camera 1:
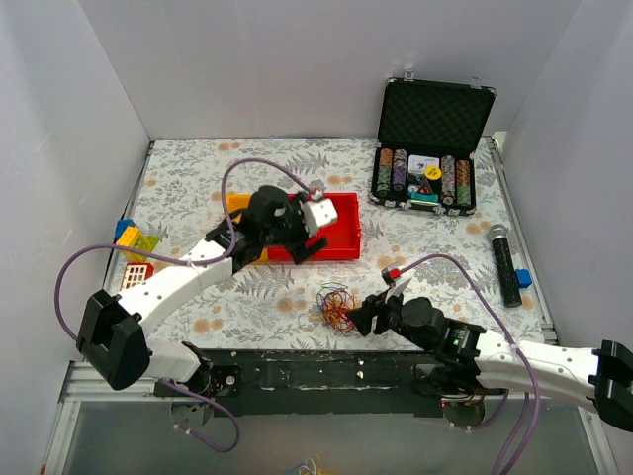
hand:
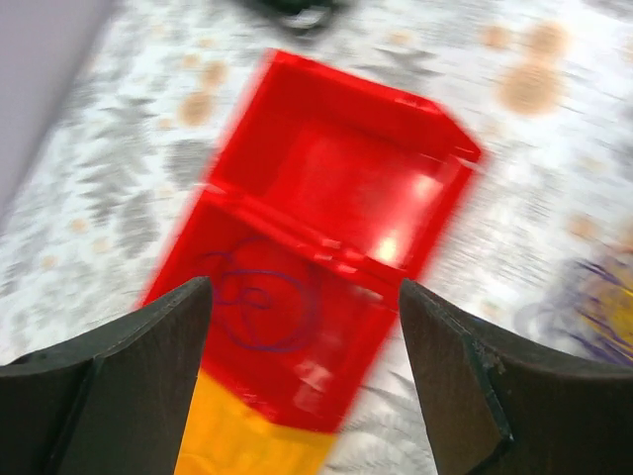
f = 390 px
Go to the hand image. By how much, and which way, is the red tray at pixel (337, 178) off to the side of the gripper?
25 mm right
